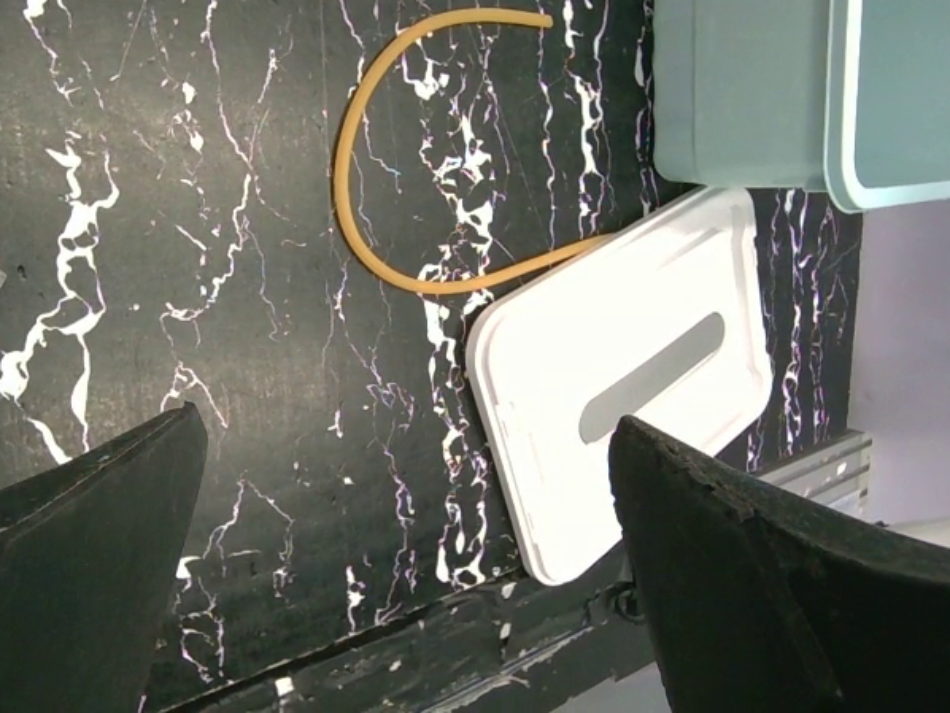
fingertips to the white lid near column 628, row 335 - 368 millimeters
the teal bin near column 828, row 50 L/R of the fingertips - right
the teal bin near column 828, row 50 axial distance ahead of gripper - 267 millimeters
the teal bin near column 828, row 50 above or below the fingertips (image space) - above
